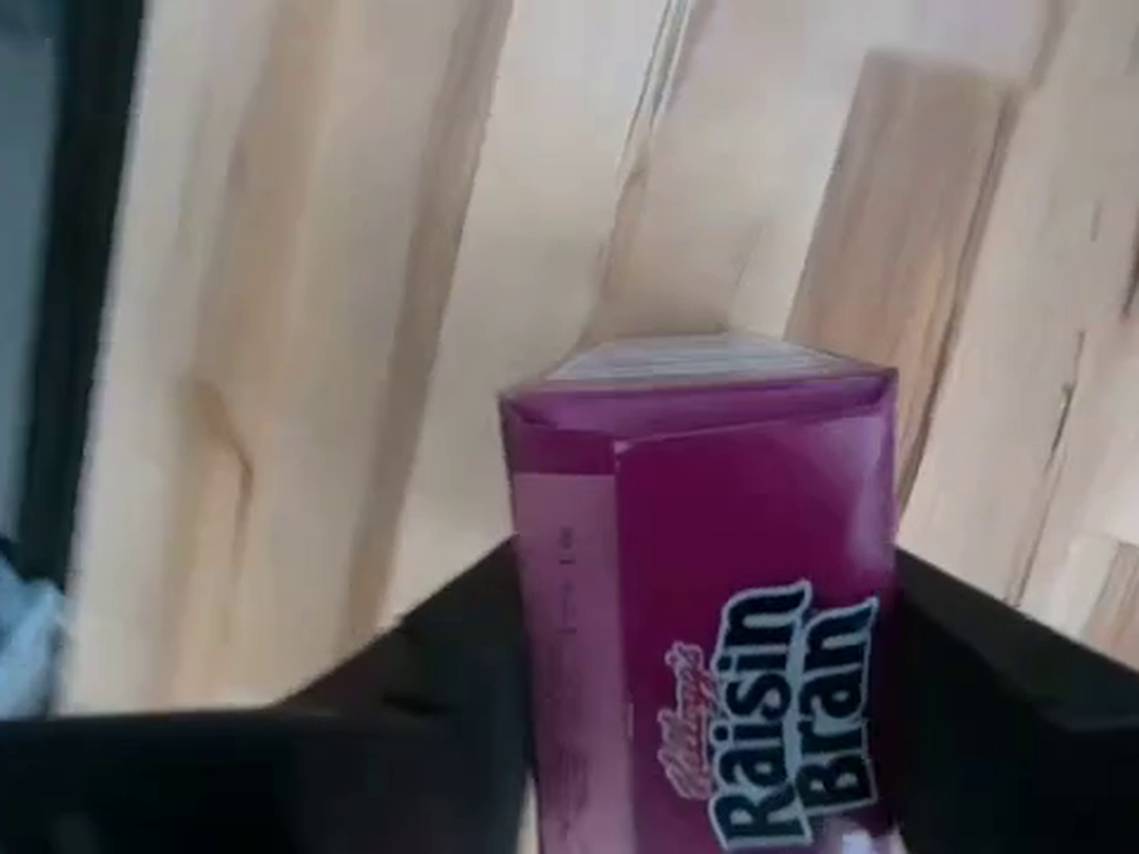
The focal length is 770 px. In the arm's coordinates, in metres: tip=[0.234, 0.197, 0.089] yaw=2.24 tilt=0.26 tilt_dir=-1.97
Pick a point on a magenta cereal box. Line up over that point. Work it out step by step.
Magenta cereal box: at (703, 591)
Where the gripper would land: (700, 561)
Offset right in the picture ≈ 0.001 m
Offset up in the picture ≈ 0.008 m (measured in the arm's xy plane; from this camera angle, the point appears below the landing spot)
Picture right, in the arm's axes = (cos(yaw), sin(yaw)) = (cos(2.24), sin(2.24)) = (-0.620, 0.784)
Picture up, in the arm's axes = (-sin(yaw), cos(yaw)) = (-0.784, -0.620)
Move = offset right × picture right + offset up × picture up = 0.001 × (-0.620, 0.784) + 0.008 × (-0.784, -0.620) = (-0.007, -0.004) m
New position = tip + move = (0.234, 0.197) + (-0.007, -0.004) = (0.227, 0.193) m
Distance to move = √((-0.007)² + (-0.004)²) = 0.008 m
Already lined up (within 0.02 m)? 0.008 < 0.02, so yes
